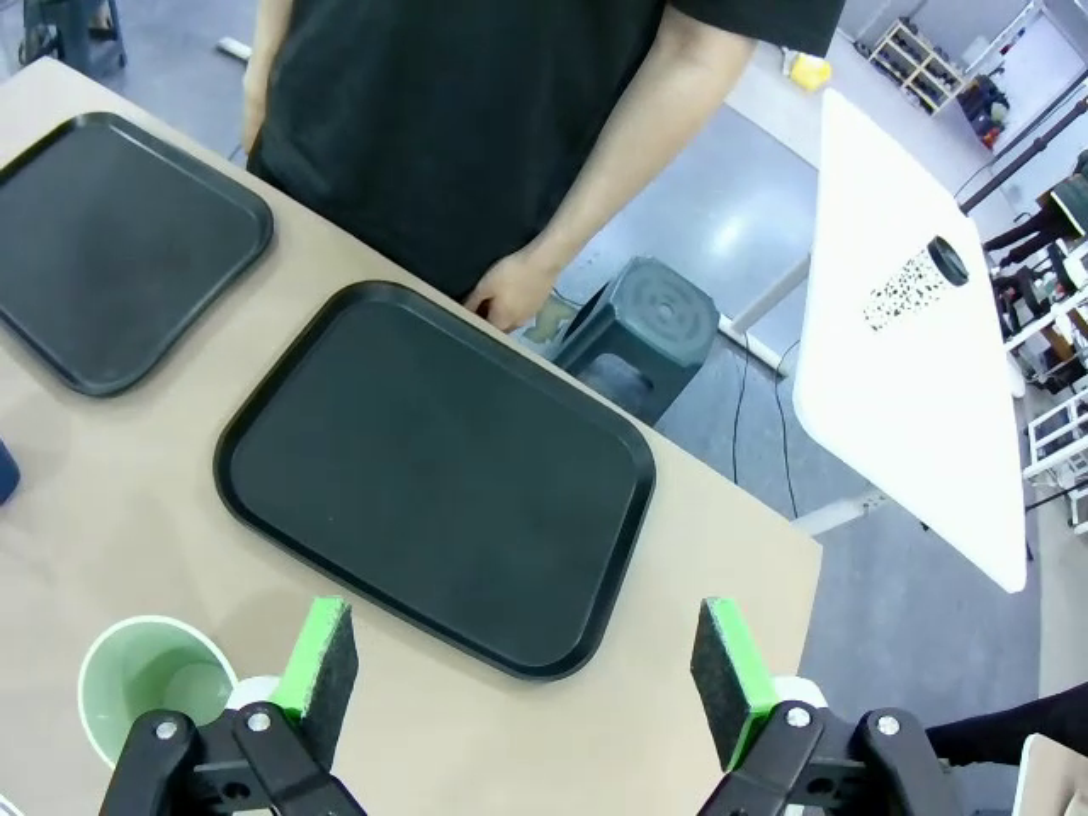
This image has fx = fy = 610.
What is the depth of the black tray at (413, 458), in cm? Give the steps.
Actual size ~ 34.5 cm
Edges: (270, 373), (622, 581)
Size in the image = sqrt((622 - 270)**2 + (581 - 373)**2) = 409 px
Depth = focal length * actual size / size in the image = 610 * 34.5 / 409 = 51.5 cm
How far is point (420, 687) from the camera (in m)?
0.425
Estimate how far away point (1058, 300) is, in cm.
260.4
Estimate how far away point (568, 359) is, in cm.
142.0
